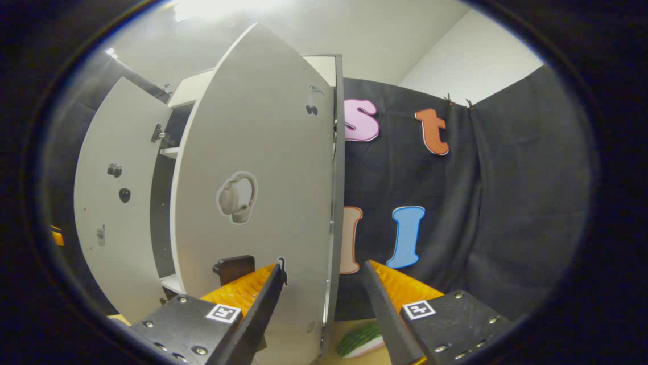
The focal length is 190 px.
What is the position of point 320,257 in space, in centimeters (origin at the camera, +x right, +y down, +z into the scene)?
(-0.5, 13.9, 27.5)

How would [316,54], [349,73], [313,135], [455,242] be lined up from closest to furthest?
1. [313,135]
2. [316,54]
3. [455,242]
4. [349,73]

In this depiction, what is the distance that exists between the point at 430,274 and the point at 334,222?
692 mm

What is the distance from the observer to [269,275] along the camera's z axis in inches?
4.59

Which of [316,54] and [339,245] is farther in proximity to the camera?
[316,54]

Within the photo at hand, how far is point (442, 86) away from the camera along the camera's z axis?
111.9 centimetres

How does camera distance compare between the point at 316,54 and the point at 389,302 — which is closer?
the point at 389,302

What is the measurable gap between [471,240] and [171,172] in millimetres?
1250

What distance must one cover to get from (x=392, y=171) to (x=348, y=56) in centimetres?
179.3

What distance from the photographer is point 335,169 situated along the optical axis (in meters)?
0.313

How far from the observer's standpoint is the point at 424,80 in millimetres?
1379

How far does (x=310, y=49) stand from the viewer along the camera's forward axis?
1.486 metres

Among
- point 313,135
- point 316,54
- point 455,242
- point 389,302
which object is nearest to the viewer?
point 389,302

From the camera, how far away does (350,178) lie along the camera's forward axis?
661 millimetres

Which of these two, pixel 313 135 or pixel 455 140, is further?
pixel 455 140

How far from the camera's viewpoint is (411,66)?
1575mm

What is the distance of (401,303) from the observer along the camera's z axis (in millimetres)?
74

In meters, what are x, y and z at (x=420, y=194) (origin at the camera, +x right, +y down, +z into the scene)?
(0.389, 0.052, 0.663)

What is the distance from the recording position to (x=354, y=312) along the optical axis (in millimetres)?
619

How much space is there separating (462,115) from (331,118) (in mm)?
875

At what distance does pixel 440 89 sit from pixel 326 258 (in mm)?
1715

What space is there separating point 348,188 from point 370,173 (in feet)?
0.350

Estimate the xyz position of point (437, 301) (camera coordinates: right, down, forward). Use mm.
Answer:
(60, 69, 62)
